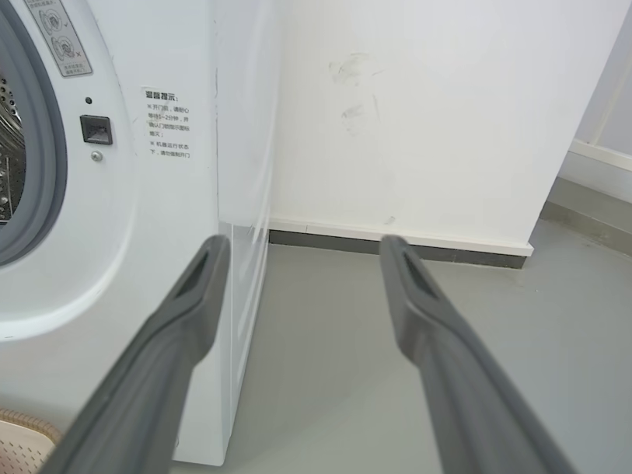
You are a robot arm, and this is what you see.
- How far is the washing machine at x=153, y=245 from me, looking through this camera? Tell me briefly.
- The distance between the lens and the washing machine at x=153, y=245 is 32.6 centimetres.
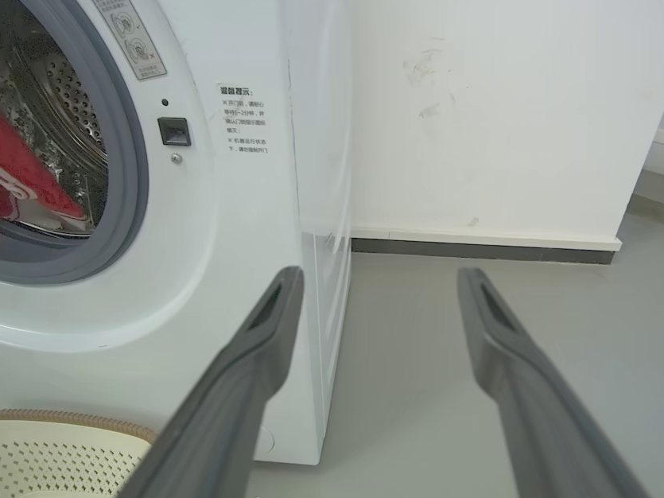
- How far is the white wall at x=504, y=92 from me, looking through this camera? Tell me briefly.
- The distance between the lens and the white wall at x=504, y=92 is 80.8 centimetres.
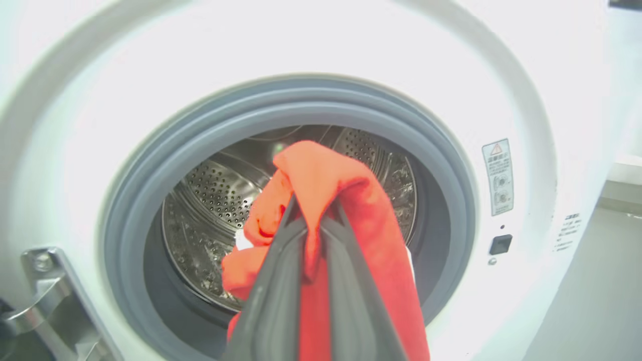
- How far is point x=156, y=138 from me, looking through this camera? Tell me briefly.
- The distance between the lens and point x=156, y=138 is 16.4 centimetres.
